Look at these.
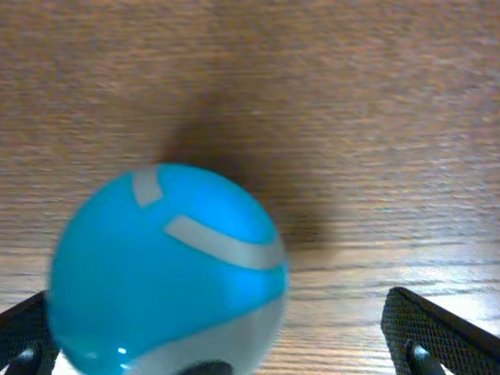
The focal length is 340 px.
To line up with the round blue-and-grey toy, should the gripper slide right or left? left
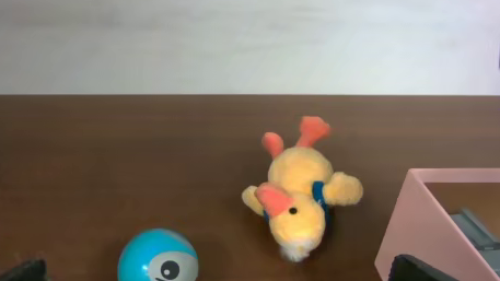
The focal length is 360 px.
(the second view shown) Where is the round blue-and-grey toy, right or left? left
